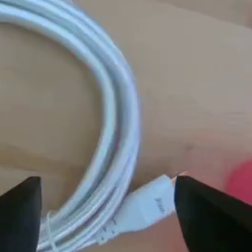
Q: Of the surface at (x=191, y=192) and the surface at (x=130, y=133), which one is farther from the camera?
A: surface at (x=130, y=133)
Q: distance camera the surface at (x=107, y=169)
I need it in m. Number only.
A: 0.153
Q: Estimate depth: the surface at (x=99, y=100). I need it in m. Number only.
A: 0.156
